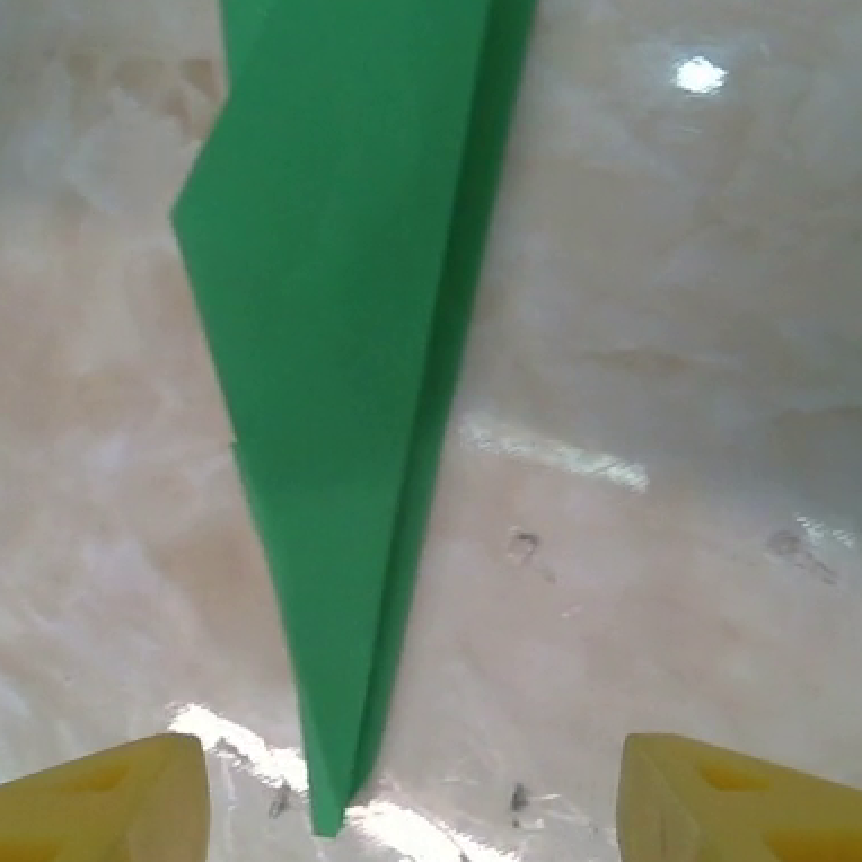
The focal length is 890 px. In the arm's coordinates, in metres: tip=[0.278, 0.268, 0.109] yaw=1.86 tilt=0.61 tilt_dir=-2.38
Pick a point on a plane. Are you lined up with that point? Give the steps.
Plane: pixel (353, 321)
Spot straight below the gripper: (555, 644)
Error right in the picture: about -0.044 m
Error up in the picture: about 0.072 m
Picture right, in the arm's axes = (cos(yaw), sin(yaw)) = (cos(1.86), sin(1.86)) = (-0.285, 0.958)
Picture up, in the arm's axes = (-sin(yaw), cos(yaw)) = (-0.958, -0.285)
Move = error right * picture right + error up * picture up = -0.044 * (-0.285, 0.958) + 0.072 * (-0.958, -0.285) = (-0.056, -0.063) m
New position = tip + move = (0.278, 0.268) + (-0.056, -0.063) = (0.222, 0.205) m
Length of the move = sqrt((-0.056)^2 + (-0.063)^2) = 0.084 m
Lined up (within 0.02 m)? 0.084 >= 0.02, so no
